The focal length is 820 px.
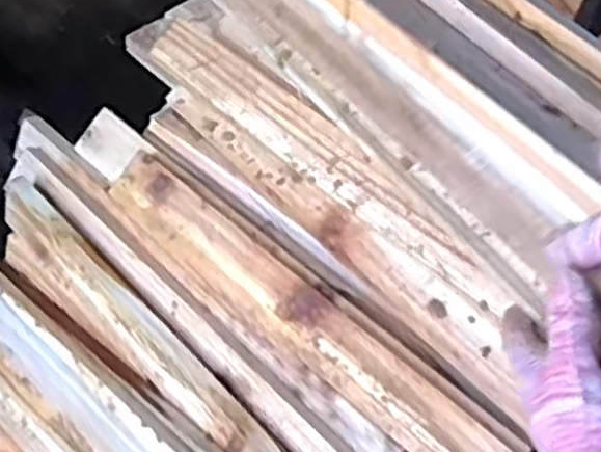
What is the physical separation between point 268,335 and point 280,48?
0.821 ft

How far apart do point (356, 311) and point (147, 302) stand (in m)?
0.19

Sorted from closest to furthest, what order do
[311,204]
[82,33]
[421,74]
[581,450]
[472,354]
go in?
1. [581,450]
2. [421,74]
3. [472,354]
4. [311,204]
5. [82,33]

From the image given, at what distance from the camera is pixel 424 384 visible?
64.8 centimetres

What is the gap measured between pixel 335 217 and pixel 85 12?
62.98 inches

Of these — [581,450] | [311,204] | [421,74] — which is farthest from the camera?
[311,204]

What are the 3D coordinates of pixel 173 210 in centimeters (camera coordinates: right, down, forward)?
(-11.4, -1.4, 73.3)

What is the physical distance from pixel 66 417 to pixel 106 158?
9.71 inches

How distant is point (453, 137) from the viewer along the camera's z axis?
59.2 centimetres

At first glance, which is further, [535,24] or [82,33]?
[82,33]

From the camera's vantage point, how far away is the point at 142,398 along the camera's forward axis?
2.347 ft

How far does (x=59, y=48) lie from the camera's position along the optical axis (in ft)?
6.90

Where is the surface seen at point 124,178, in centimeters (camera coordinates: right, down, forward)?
(-16.4, -4.4, 75.5)

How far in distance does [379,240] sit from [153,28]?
0.34 m

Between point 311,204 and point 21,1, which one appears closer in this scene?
point 311,204

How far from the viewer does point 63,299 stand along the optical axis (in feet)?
2.56

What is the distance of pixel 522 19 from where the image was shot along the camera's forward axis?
2.346ft

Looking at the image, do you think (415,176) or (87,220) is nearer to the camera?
(415,176)

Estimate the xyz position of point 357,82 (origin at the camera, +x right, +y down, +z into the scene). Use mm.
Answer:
(46, -115, 655)

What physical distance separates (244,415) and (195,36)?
35.2 centimetres

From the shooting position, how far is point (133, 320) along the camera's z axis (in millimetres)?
721

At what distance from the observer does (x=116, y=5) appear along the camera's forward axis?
6.938ft

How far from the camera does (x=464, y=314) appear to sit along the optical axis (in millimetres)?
665
